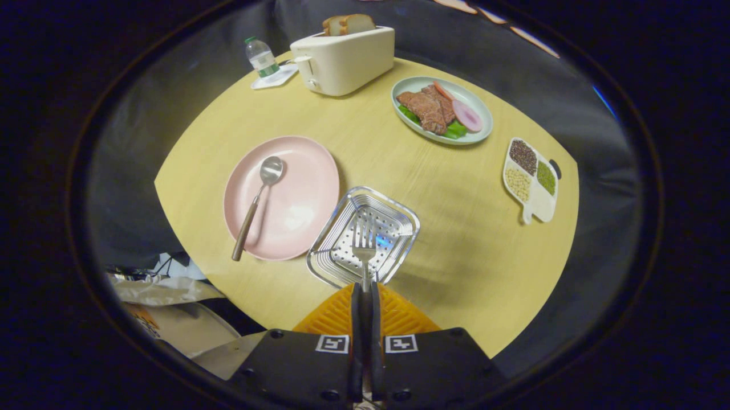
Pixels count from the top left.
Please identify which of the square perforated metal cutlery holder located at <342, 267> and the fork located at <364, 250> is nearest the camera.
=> the fork
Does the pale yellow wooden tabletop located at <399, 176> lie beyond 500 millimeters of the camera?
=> nope
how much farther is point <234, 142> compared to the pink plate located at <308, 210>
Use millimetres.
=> 42 millimeters
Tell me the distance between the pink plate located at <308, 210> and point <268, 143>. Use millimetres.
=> 154 millimeters
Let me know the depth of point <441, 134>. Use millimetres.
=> 247 millimeters
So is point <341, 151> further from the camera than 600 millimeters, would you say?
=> nope
